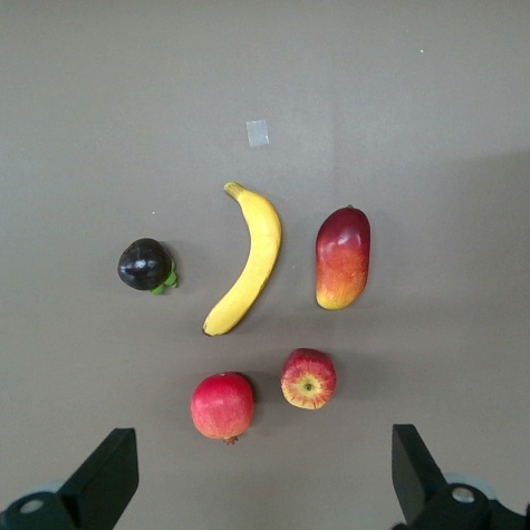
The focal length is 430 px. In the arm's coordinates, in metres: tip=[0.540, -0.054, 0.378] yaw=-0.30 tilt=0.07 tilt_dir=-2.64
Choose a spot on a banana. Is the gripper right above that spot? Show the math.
Banana: pixel (260, 214)
Where the gripper would land: (302, 278)
Error right in the picture: about -0.047 m
Error up in the picture: about 0.081 m
Picture right, in the arm's axes = (cos(yaw), sin(yaw)) = (cos(-0.30), sin(-0.30)) = (0.955, -0.296)
Picture up, in the arm's axes = (-sin(yaw), cos(yaw)) = (0.296, 0.955)
Move = error right * picture right + error up * picture up = -0.047 * (0.955, -0.296) + 0.081 * (0.296, 0.955) = (-0.021, 0.091) m
Goal = tip + move = (0.540, -0.054) + (-0.021, 0.091) = (0.519, 0.037) m
Length of the move = sqrt((-0.021)^2 + 0.091^2) = 0.093 m
Lined up (within 0.02 m)? 0.093 >= 0.02, so no
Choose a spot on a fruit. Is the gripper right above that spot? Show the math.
Fruit: pixel (222, 401)
Where the gripper would land: (302, 278)
Error right in the picture: about -0.093 m
Error up in the picture: about -0.135 m
Picture right, in the arm's axes = (cos(yaw), sin(yaw)) = (cos(-0.30), sin(-0.30)) = (0.955, -0.296)
Picture up, in the arm's axes = (-sin(yaw), cos(yaw)) = (0.296, 0.955)
Move = error right * picture right + error up * picture up = -0.093 * (0.955, -0.296) + (-0.135) * (0.296, 0.955) = (-0.129, -0.101) m
Goal = tip + move = (0.540, -0.054) + (-0.129, -0.101) = (0.411, -0.155) m
Length of the move = sqrt((-0.129)^2 + (-0.101)^2) = 0.164 m
Lined up (within 0.02 m)? 0.164 >= 0.02, so no
